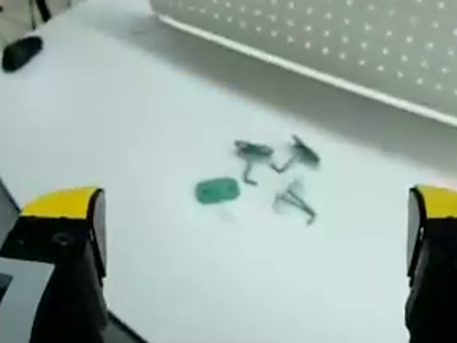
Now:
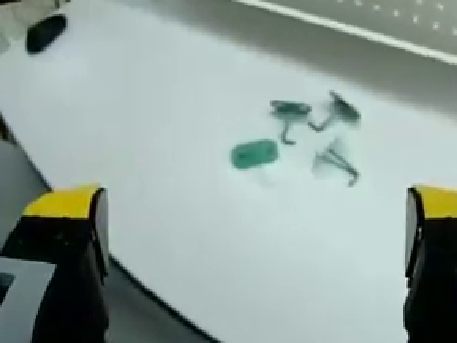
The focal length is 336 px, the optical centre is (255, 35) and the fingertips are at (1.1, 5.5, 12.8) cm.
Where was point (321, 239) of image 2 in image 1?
[280, 274]
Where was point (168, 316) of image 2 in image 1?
[132, 341]
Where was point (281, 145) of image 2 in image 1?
[242, 184]
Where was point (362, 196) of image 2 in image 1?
[321, 235]
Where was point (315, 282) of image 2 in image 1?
[274, 314]
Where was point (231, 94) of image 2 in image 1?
[196, 132]
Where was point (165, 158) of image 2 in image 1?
[131, 189]
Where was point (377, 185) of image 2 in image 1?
[335, 224]
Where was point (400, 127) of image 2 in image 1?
[358, 170]
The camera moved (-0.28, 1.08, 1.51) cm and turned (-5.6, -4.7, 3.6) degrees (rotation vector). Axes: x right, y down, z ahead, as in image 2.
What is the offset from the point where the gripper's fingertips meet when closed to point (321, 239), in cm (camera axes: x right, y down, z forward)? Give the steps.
In image 1: (280, 274)
Lens distortion: too large to triangulate
Estimated depth ≈ 23.9 cm
Right of the camera ≈ 5.5 cm
Down from the camera ≈ 17.0 cm
From the fingertips = (right, down, depth) - fingertips = (5.5, 17.0, 23.9) - (1.1, 5.5, 12.8) = (4.4, 11.5, 11.1) cm
Between the fingers? no
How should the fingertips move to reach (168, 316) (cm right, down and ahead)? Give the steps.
In image 1: (132, 341)
Lens distortion: too large to triangulate
Estimated depth ≈ 20.2 cm
Right of the camera ≈ -7.4 cm
Down from the camera ≈ 23.8 cm
From the fingertips = (right, down, depth) - fingertips = (-7.4, 23.8, 20.2) - (1.1, 5.5, 12.8) = (-8.5, 18.3, 7.4) cm
Between the fingers? no
